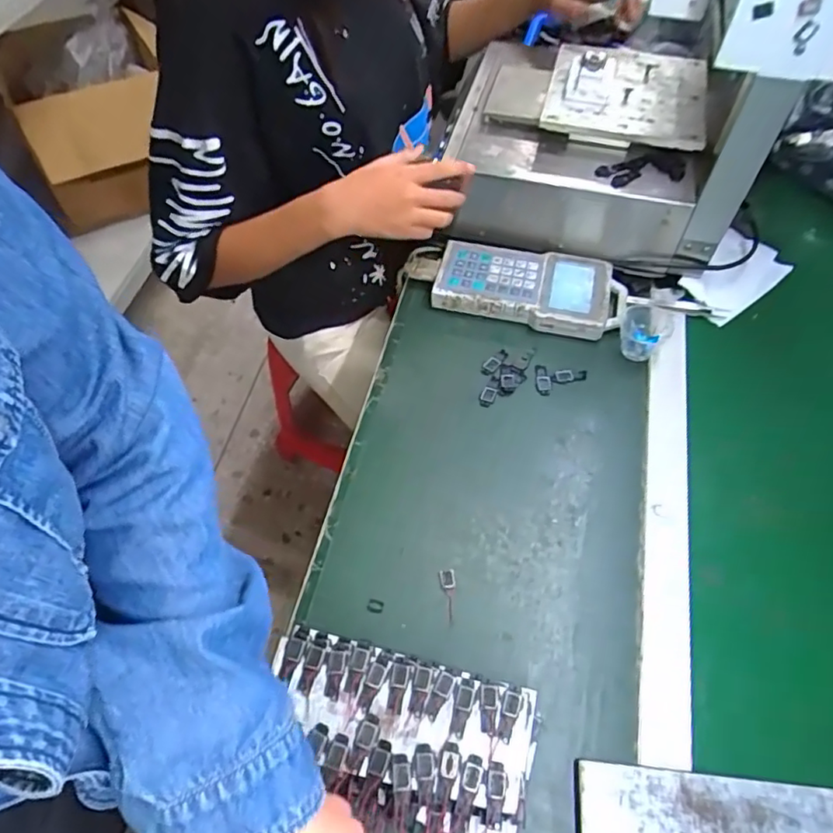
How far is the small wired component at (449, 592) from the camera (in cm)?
53.6
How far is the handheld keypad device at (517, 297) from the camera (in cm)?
72.0
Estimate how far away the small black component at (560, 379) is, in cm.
66.4
